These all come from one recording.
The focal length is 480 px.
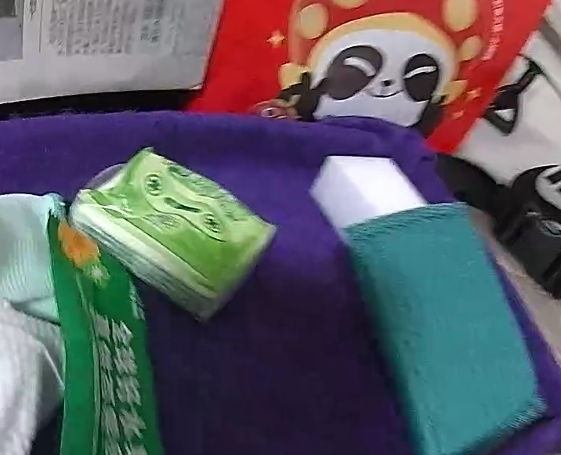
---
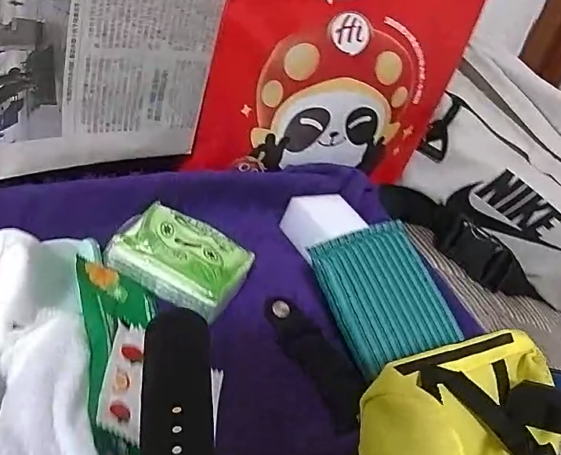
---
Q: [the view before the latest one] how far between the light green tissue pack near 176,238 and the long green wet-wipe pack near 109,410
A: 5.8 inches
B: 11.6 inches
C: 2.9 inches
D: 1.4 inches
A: C
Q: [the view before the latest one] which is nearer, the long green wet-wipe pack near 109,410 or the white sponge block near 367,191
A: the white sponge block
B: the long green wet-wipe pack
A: B
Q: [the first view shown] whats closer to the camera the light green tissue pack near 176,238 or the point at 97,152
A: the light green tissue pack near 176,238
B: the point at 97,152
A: A
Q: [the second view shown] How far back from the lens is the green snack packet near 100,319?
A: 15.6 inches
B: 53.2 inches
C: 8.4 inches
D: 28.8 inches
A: C
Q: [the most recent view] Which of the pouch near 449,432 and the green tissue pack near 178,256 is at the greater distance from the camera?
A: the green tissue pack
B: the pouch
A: A
